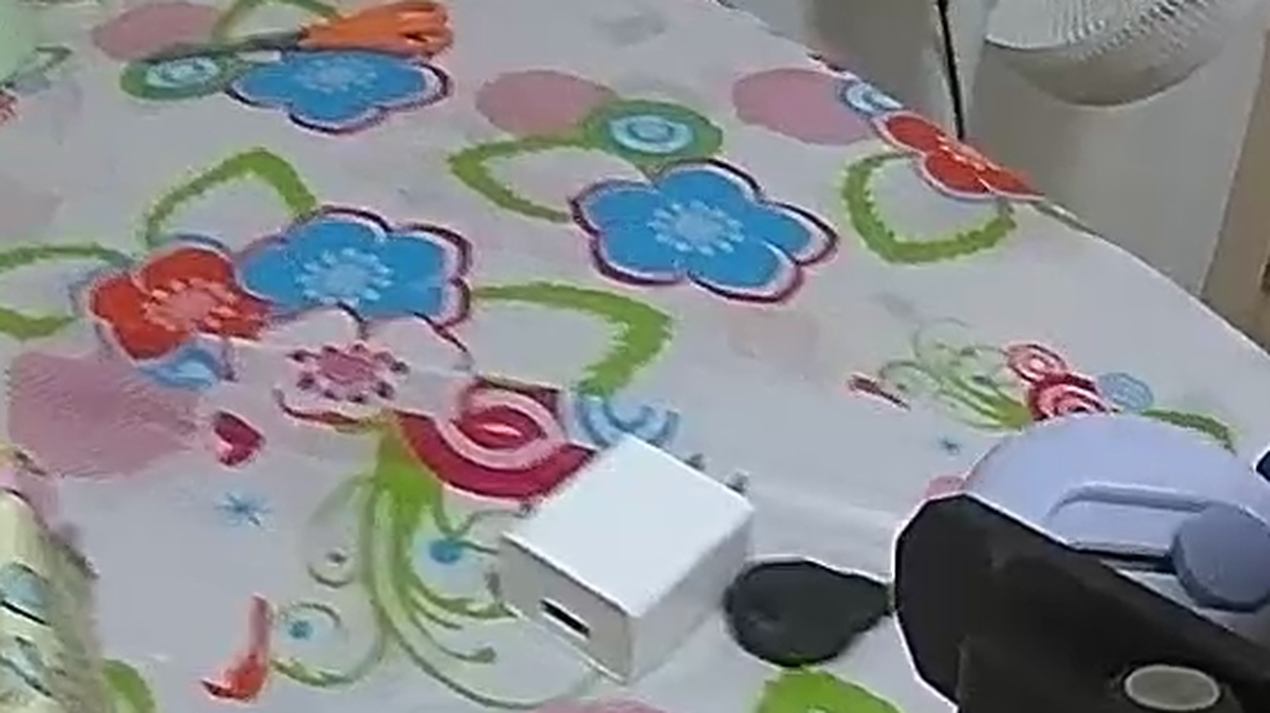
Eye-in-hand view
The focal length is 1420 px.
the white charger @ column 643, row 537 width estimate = 4.6 centimetres
